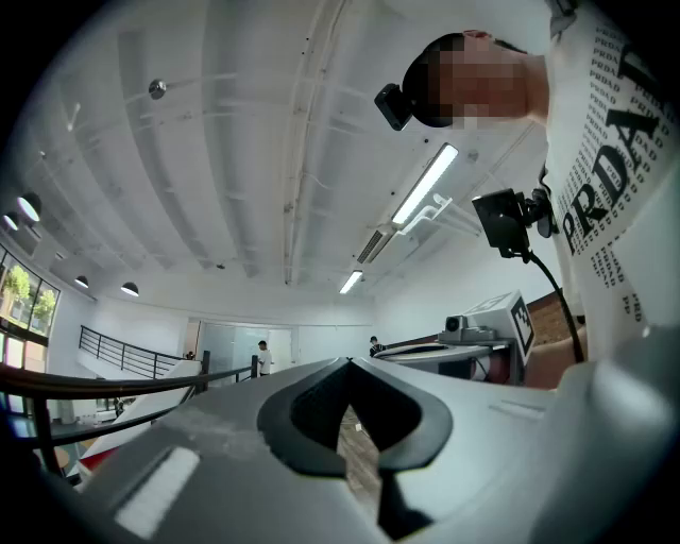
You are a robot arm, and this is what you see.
As seen in the photo, which lies farther from the camera: the spot at (427,304) or the spot at (220,346)?
Answer:
spot at (220,346)
depth of the spot at (215,262)
Measure in cm. Leave out the unit.
Answer:
385
Say the depth of the spot at (411,271). Measure in cm. Leave out the unit.
Answer:
389
Let me know whether the spot at (201,289) is farther from the camera than 1000 centimetres. Return a boolean.
Answer:
false
am i right that the spot at (273,135) is further from camera than the spot at (304,219)
Return a boolean.
Answer:
false
